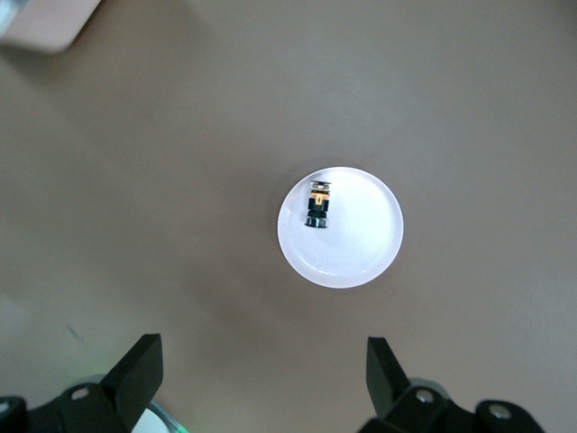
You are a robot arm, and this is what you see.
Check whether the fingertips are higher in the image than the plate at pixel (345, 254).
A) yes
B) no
B) no

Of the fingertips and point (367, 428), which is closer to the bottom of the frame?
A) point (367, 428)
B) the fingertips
A) point (367, 428)

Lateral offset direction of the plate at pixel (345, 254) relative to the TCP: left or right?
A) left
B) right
B) right

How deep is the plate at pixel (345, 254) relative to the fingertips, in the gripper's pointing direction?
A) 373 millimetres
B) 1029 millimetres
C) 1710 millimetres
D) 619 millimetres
A) 373 millimetres

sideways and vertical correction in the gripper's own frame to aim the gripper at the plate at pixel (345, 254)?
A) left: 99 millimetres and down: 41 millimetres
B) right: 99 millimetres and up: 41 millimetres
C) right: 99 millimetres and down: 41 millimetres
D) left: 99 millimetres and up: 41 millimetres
C) right: 99 millimetres and down: 41 millimetres

